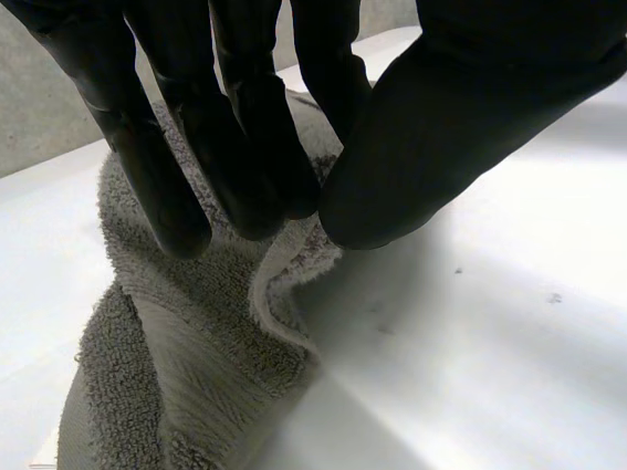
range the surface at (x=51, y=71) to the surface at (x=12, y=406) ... 59 cm.
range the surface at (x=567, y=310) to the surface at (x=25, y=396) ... 29 cm.
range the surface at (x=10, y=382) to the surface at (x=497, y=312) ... 28 cm.
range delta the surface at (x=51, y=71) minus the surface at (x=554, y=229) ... 41 cm.
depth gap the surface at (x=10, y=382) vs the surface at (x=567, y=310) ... 6 cm.
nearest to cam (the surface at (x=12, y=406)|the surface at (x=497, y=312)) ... The surface at (x=497, y=312).
